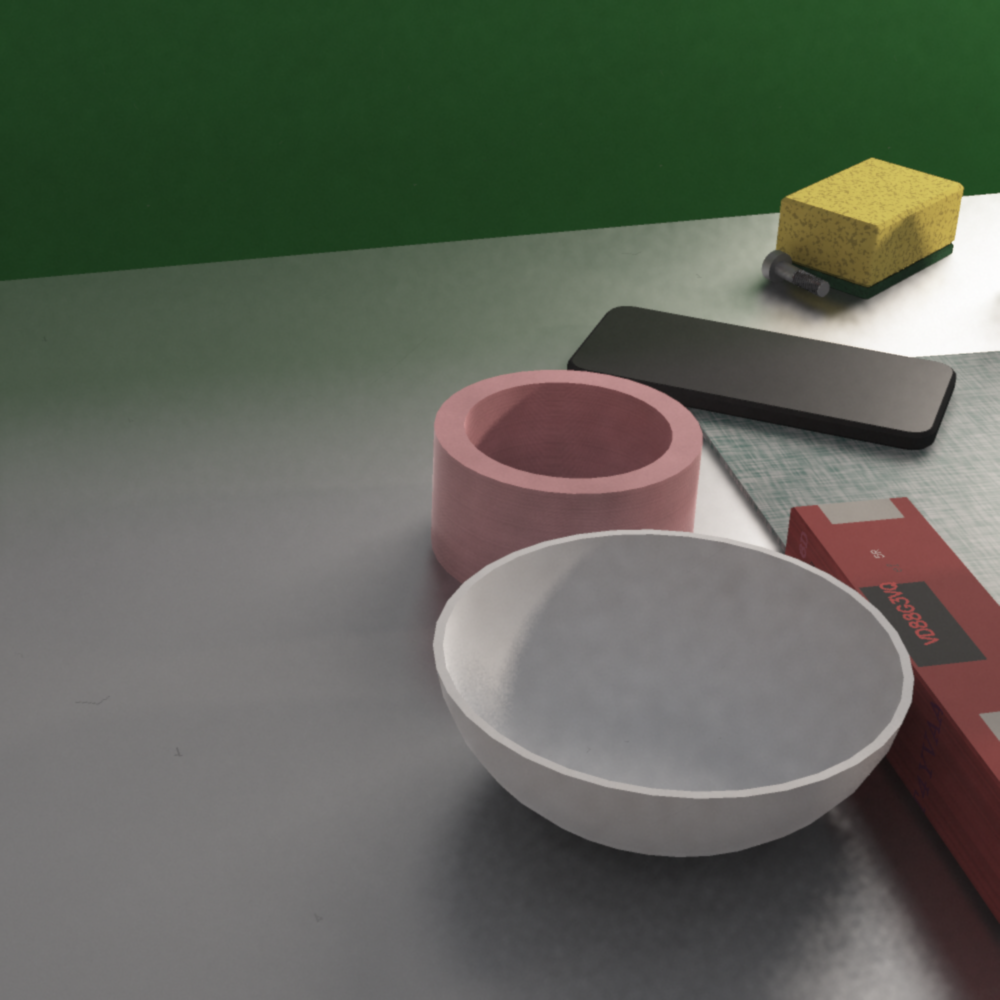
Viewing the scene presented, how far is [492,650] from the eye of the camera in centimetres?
63.7

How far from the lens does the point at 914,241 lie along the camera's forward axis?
0.980 metres

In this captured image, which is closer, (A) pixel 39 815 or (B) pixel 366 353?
(A) pixel 39 815

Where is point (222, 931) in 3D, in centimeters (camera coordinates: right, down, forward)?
(-7.7, 12.0, 55.8)

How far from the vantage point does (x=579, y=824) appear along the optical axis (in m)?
0.562

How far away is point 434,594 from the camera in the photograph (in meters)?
0.716

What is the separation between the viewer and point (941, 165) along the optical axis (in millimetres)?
1234

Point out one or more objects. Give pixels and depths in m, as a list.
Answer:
- bowl (671,687): 0.658 m
- phone (773,376): 0.860 m

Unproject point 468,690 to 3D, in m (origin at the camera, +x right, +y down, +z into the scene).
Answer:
(-0.010, 0.059, 0.617)

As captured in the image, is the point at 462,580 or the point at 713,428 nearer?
the point at 462,580

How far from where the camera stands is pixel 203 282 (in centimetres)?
95.0

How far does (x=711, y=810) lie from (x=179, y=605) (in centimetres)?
23.8

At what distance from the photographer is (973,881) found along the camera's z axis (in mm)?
583

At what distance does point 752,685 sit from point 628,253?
39.7 centimetres

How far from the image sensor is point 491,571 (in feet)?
2.091

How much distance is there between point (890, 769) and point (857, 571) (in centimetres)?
6.7

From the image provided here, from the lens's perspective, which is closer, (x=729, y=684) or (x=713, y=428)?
(x=729, y=684)

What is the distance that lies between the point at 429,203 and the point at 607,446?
40.2cm
